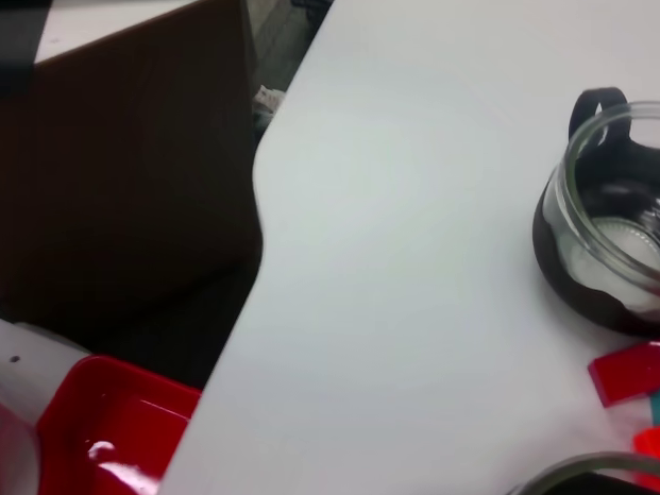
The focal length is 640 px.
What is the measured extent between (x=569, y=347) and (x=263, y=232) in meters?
0.119

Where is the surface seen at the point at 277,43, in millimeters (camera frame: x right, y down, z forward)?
(-92, -364, 1154)

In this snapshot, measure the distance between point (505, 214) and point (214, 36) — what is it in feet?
1.389

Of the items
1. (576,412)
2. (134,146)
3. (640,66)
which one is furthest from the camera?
(134,146)

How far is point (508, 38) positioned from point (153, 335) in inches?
32.77

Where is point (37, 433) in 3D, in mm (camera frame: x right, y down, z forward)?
(-325, 208, 723)

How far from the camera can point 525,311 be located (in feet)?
0.767

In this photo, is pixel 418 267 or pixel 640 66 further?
pixel 640 66

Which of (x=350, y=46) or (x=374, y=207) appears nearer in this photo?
(x=374, y=207)

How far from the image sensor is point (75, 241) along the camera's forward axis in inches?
29.23

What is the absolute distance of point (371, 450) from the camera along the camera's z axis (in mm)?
208

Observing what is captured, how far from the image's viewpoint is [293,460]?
20.6 cm

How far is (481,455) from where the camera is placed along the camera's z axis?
0.208 m

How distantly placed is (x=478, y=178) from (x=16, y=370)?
0.773m

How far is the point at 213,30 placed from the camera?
588 mm

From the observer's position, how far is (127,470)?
74.0cm

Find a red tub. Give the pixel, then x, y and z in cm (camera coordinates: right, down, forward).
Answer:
(104, 430), at (-26.5, 21.6, 76.3)

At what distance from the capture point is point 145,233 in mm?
797
